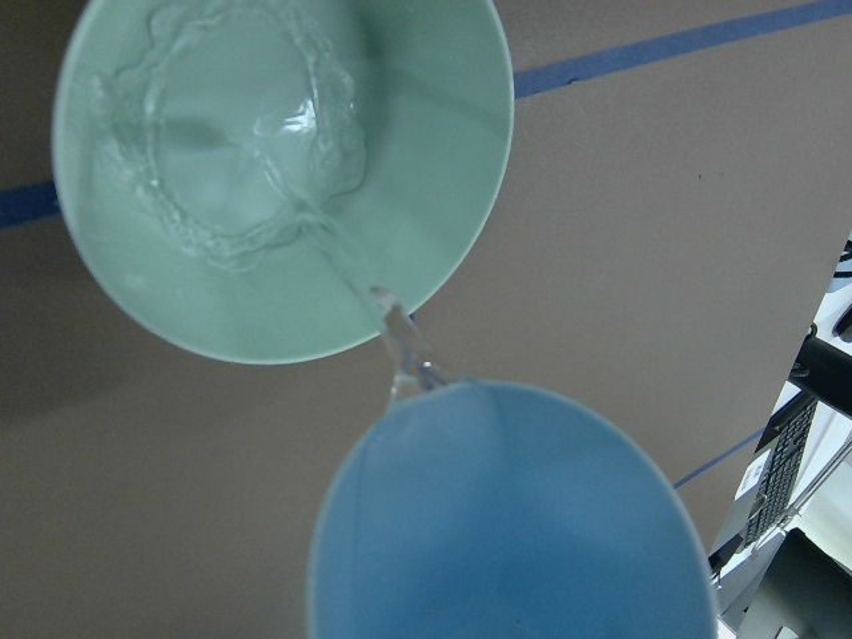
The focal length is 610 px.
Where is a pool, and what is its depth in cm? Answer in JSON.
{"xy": [240, 145], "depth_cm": 17.8}
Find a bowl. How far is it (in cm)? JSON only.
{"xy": [439, 200], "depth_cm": 19.7}
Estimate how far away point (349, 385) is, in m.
0.261
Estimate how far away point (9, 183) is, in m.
0.155
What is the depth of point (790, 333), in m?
0.523
